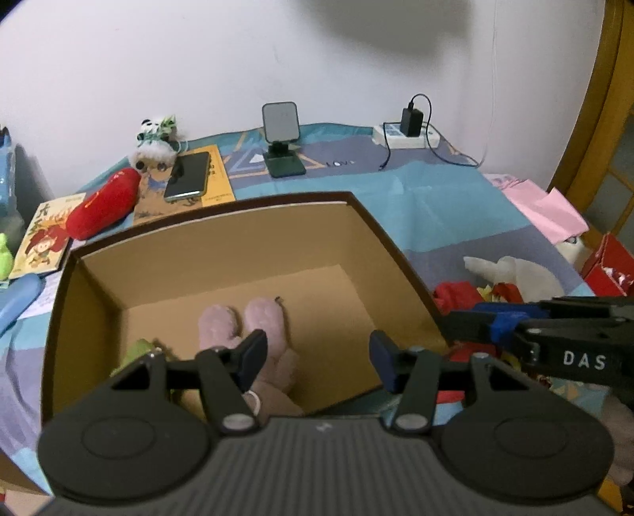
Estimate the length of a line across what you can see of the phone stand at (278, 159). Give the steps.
Physical size ≈ 6.8 cm
Opposite edges: (264, 161), (298, 157)
Size in pixels = sqrt((298 - 264)^2 + (161 - 157)^2) = 34 px
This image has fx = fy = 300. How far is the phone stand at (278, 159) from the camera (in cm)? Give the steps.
Distance = focal length * physical size / size in pixels = 300 * 6.8 / 34 = 60.0 cm
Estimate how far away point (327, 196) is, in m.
0.306
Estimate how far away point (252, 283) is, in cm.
34.5
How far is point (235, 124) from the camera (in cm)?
56.7
